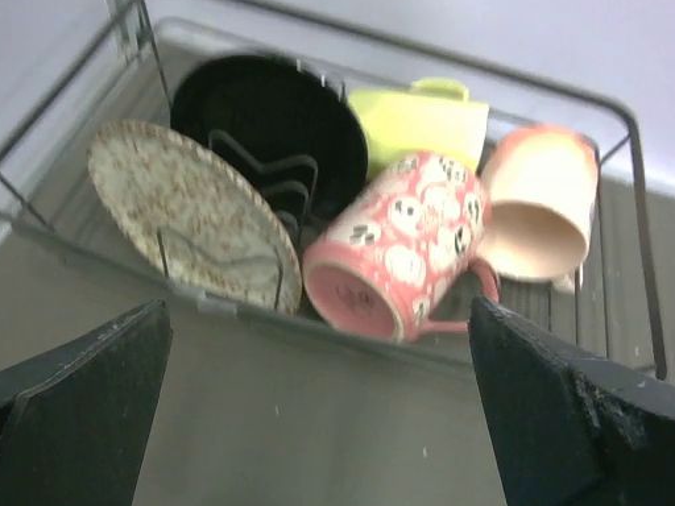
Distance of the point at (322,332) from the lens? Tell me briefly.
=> Along the camera's viewing axis, the point at (322,332) is 38.5 cm out.
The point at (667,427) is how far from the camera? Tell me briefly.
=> The range from the camera to the point at (667,427) is 6.6 cm.
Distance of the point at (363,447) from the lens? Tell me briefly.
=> Measured from the camera, the point at (363,447) is 35.1 cm away.
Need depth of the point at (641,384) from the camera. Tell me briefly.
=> The point at (641,384) lies at roughly 8.8 cm from the camera.
